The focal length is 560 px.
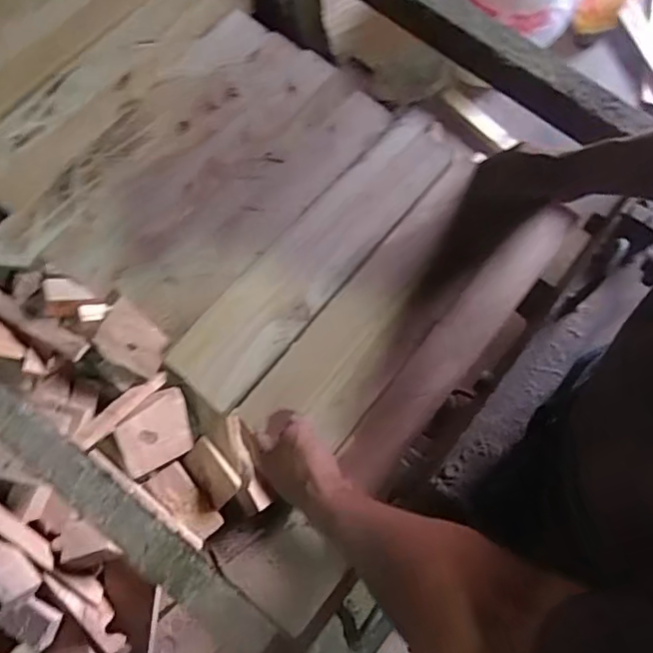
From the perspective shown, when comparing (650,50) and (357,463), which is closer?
(357,463)

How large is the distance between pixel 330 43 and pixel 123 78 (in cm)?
77.7

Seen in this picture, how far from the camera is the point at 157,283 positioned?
681mm

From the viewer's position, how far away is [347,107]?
2.391 feet

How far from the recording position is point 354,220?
0.700m

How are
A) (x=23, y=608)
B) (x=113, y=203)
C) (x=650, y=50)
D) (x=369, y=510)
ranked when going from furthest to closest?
(x=650, y=50) > (x=23, y=608) > (x=113, y=203) > (x=369, y=510)

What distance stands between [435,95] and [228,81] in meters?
0.891

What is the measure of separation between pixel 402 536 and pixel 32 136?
68.2 cm

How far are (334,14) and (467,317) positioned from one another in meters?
0.982

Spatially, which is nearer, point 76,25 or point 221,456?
point 76,25

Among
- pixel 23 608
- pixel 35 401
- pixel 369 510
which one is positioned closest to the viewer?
pixel 369 510

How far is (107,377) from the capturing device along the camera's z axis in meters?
1.286

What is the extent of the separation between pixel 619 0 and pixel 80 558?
1.843m

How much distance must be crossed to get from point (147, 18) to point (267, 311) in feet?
1.455

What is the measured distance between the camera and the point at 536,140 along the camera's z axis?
1.444 meters

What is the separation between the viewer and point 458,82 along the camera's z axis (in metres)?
1.471

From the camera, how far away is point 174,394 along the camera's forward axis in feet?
4.111

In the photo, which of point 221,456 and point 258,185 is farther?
point 221,456

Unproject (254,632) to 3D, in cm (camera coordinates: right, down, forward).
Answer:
(-7.9, 33.5, 61.6)

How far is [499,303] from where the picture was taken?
0.667 m

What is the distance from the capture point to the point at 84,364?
130.0 centimetres

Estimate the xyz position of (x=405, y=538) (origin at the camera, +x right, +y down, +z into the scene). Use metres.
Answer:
(0.055, 0.147, 0.388)

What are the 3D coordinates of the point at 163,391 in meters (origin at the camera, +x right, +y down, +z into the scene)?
(-0.363, 0.145, 1.249)
